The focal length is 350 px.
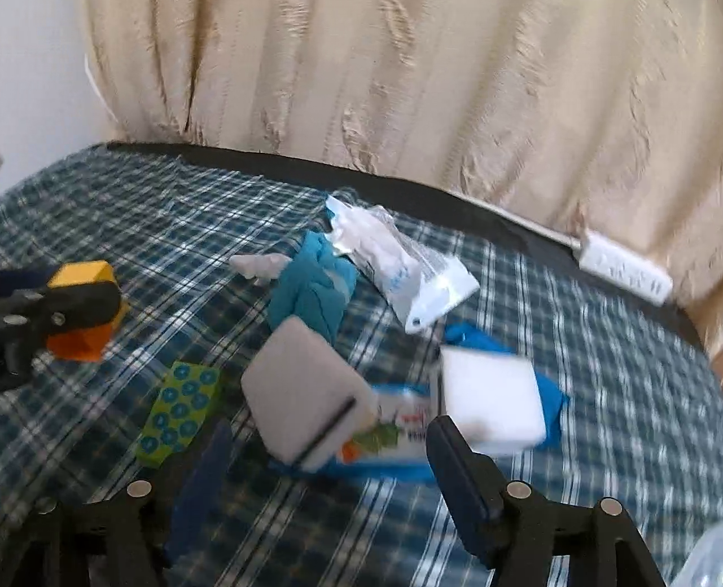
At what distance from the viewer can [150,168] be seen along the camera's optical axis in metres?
0.414

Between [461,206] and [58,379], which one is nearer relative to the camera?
[58,379]

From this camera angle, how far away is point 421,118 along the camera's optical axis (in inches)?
15.62

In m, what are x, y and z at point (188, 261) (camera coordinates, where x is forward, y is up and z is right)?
(0.260, 0.028, -0.141)

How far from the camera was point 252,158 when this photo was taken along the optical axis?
0.467 meters

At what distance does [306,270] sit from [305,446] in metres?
0.089

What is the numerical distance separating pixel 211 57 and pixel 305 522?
0.559 metres

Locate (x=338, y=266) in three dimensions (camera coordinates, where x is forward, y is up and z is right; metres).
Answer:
(0.227, 0.018, -0.015)

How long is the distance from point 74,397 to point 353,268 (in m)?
0.199

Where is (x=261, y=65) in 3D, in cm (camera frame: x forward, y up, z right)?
(38.4, 31.6, -12.6)

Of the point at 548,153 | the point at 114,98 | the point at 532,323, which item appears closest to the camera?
the point at 532,323

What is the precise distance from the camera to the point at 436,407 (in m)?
0.153

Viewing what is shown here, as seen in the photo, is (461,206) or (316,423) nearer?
(316,423)

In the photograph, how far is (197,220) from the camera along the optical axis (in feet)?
1.023

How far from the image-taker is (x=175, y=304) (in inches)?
8.62

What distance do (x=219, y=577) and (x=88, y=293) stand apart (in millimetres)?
129

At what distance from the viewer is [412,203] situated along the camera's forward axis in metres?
0.415

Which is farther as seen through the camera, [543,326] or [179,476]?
[543,326]

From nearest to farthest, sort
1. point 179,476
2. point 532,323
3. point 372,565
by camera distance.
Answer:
point 179,476 → point 372,565 → point 532,323

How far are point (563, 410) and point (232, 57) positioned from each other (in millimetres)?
554

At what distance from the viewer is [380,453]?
14.3 cm

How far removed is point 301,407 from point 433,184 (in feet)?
1.298

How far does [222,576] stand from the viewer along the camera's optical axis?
10.0 cm
